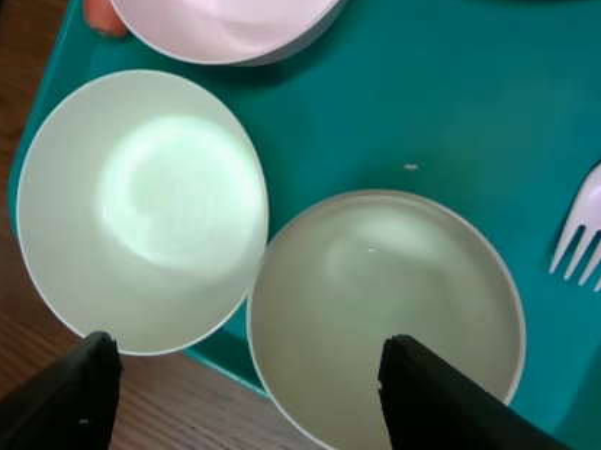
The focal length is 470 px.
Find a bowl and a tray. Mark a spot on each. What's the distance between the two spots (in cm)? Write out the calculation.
Bowl: pixel (144, 208), depth: about 24.5 cm
Tray: pixel (471, 77), depth: about 20.4 cm
Offset in the image plane: about 16.2 cm
Depth offset = 24.5 - 20.4 = 4.1 cm
Total distance = sqrt(offset in the image plane^2 + depth offset^2) = sqrt(16.2^2 + 4.1^2) = 16.7 cm
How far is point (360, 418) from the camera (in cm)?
14.4
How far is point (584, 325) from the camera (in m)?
0.190
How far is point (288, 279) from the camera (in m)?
0.150
